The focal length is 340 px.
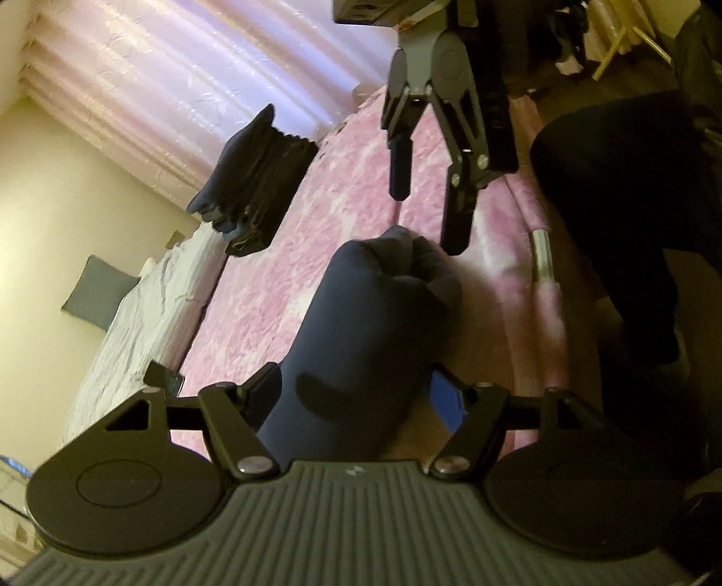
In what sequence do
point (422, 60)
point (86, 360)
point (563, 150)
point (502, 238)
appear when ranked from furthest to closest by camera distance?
point (86, 360) → point (563, 150) → point (502, 238) → point (422, 60)

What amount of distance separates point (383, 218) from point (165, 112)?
1669 millimetres

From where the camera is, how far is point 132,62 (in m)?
1.099

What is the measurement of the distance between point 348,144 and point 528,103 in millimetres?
371

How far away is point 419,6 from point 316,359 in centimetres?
21.0

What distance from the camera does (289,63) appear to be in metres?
1.134

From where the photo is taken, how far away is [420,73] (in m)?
0.182

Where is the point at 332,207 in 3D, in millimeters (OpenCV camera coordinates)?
(-36, -134, 549)

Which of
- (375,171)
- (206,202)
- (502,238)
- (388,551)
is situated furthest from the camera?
(206,202)

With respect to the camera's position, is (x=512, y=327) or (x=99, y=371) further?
(x=99, y=371)

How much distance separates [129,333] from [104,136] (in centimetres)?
130.4

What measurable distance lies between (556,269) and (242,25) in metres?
1.435

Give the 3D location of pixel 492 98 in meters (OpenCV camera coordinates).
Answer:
(0.070, -0.095, 0.138)

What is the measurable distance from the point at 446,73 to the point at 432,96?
0.066 feet

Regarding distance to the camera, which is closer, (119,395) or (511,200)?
(511,200)

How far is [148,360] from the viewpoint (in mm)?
790

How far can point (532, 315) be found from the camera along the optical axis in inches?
7.03

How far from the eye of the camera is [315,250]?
0.510 m

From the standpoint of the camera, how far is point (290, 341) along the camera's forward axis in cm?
41.7

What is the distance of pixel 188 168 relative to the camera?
173.0 cm

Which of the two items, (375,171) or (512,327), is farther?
(375,171)

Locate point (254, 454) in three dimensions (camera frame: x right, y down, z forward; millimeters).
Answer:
(-22, 37, 64)

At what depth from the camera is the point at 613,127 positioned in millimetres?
229
